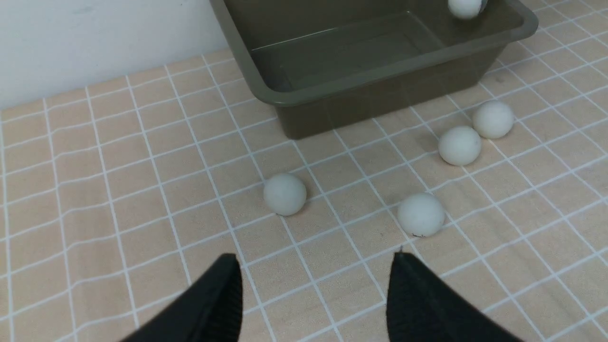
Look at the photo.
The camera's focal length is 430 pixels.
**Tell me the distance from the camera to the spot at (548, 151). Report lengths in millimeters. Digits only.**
451

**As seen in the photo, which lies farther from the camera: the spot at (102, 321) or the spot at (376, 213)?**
spot at (376, 213)

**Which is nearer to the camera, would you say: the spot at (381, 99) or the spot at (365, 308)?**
spot at (365, 308)

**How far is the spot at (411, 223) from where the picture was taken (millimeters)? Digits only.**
371

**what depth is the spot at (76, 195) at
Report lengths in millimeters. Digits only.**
422

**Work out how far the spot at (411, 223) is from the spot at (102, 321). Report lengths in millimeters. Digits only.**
266

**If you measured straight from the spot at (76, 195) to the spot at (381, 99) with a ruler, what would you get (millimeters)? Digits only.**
321

